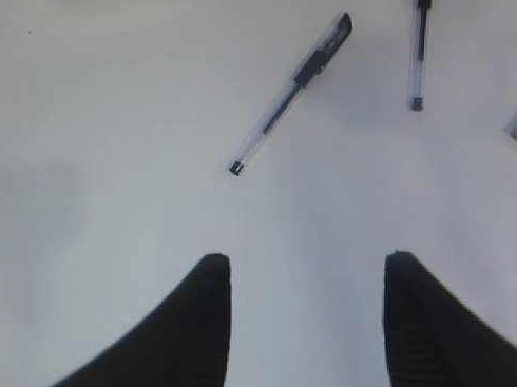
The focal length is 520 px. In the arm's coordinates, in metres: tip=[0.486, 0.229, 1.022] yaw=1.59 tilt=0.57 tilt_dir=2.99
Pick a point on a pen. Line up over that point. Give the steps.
Pen: at (339, 28)
Where the gripper would land: (266, 265)
Offset right in the image ≈ 0.051 m
Offset up in the image ≈ 0.178 m
Image right, in the arm's axes = (cos(yaw), sin(yaw)) = (cos(1.59), sin(1.59)) = (-0.019, 1.000)
Image up, in the arm's axes = (-sin(yaw), cos(yaw)) = (-1.000, -0.019)
Move = offset right × image right + offset up × image up = 0.051 × (-0.019, 1.000) + 0.178 × (-1.000, -0.019) = (-0.179, 0.048) m
New position = tip + move = (0.486, 0.229) + (-0.179, 0.048) = (0.307, 0.277) m
Distance to move = √((-0.179)² + 0.048²) = 0.185 m
Lined up before moving (within 0.02 m)? 0.185 ≥ 0.02, so no
